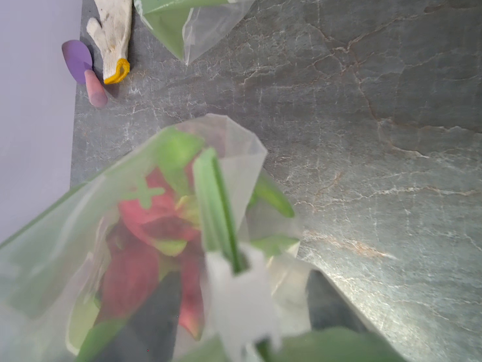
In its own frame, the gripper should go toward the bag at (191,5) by forty-one millimetres left and one hundred twelve millimetres up.
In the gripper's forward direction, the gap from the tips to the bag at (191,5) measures one hundred thirty-nine millimetres.
